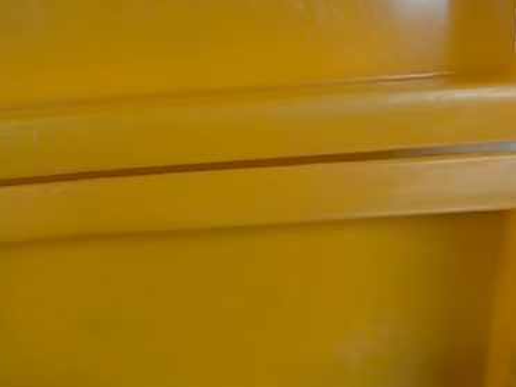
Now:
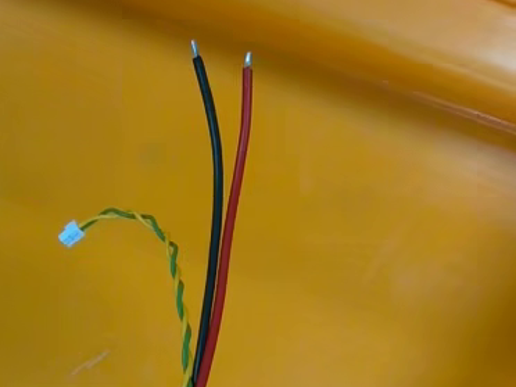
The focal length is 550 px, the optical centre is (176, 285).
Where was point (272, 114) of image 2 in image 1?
[175, 253]
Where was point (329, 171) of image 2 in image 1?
[241, 278]
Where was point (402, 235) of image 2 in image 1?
[324, 303]
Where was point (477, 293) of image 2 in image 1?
[410, 324]
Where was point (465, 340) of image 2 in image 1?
[420, 365]
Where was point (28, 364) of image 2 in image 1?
out of view
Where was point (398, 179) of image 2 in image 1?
[299, 262]
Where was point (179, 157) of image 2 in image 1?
[117, 314]
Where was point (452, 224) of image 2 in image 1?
[360, 278]
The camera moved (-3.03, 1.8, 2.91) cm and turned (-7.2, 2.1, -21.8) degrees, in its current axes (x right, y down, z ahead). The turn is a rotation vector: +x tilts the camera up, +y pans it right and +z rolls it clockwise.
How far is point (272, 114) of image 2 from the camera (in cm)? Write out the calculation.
In image 1: (175, 253)
Lens distortion: small
Without the rotation = (175, 253) rotated by (7.2, -2.1, 21.8) degrees = (180, 183)
Shift in x = 180 - 272 = -92 px
Pixels from centre = 180 - 176 = 4 px
Depth = (focal length * move right - pixels from centre * move ahead) / shift = (550 * (-3.03) - 4 * 2.91) / (-92) = (-1666.5 - 11.64) / (-92) = -1678.14 / (-92) = 18.2 cm
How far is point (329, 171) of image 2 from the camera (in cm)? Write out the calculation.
In image 1: (241, 278)
Lens distortion: small
Without the rotation = (241, 278) rotated by (7.2, -2.1, 21.8) degrees = (232, 231)
Shift in x = 232 - 329 = -97 px
Pixels from centre = 232 - 176 = 56 px
Depth = (focal length * move right - pixels from centre * move ahead) / shift = (550 * (-3.03) - 56 * 2.91) / (-97) = (-1666.5 - 162.96) / (-97) = -1829.46 / (-97) = 18.9 cm
